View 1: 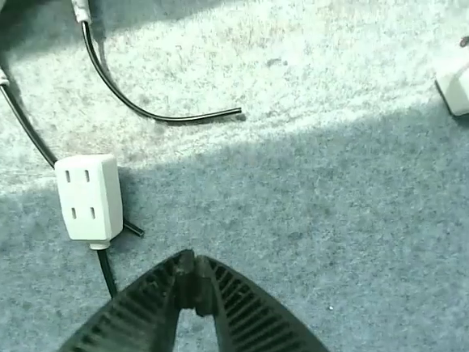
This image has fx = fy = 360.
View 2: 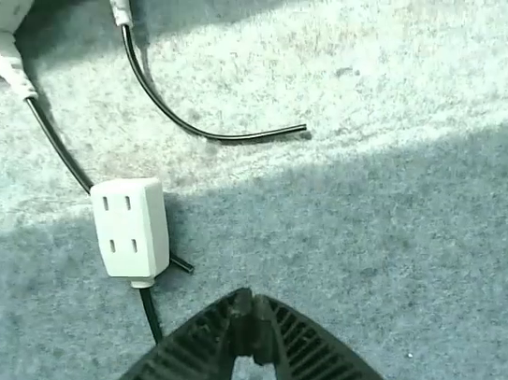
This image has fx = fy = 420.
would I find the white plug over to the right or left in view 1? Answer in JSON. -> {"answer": "left"}
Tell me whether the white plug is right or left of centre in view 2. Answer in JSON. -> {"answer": "left"}
